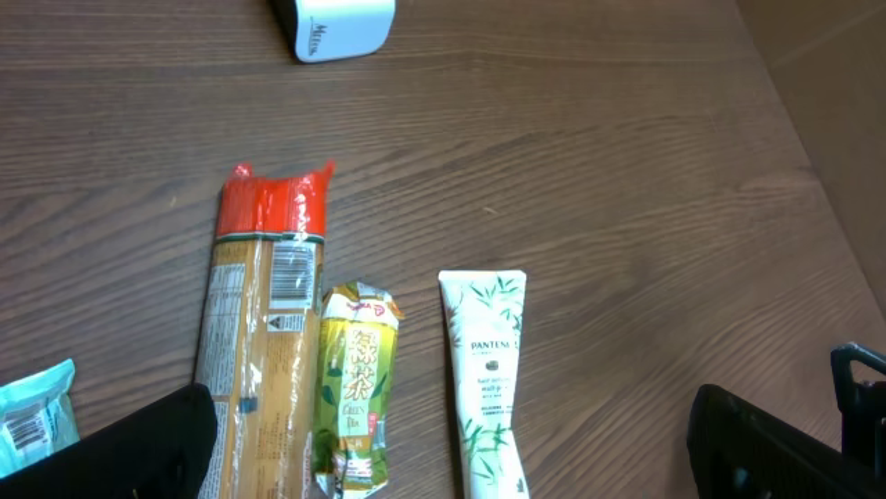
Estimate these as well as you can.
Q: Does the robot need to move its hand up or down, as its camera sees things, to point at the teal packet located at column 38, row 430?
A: down
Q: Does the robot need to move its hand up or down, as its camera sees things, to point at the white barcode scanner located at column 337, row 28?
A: up
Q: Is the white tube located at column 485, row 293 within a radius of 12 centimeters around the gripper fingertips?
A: no
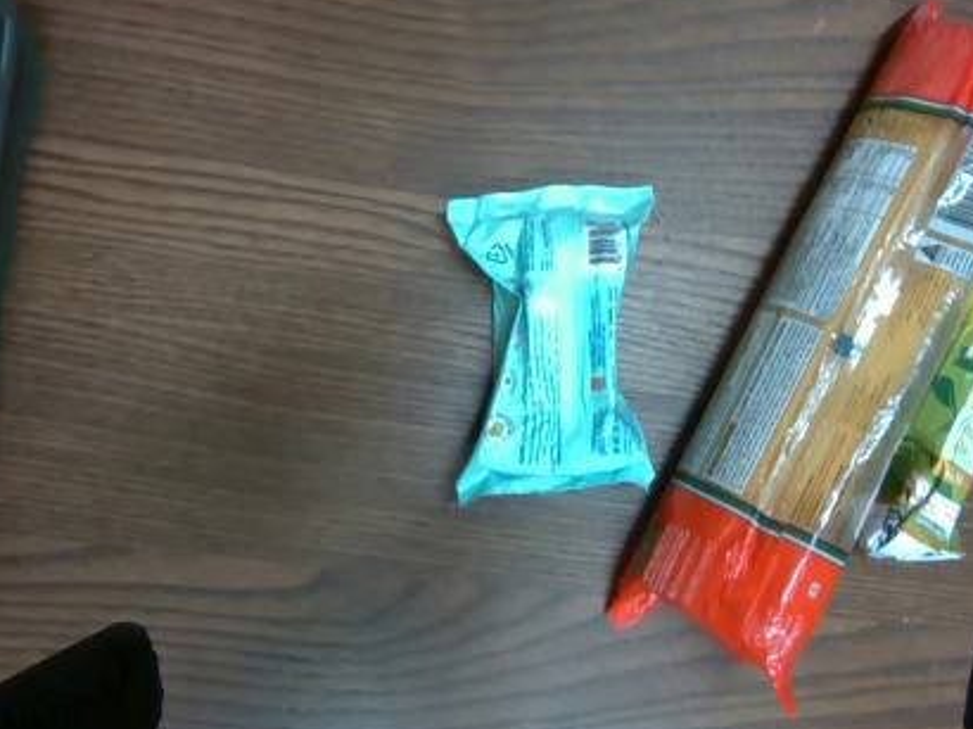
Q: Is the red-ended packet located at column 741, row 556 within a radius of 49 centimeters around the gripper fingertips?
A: yes
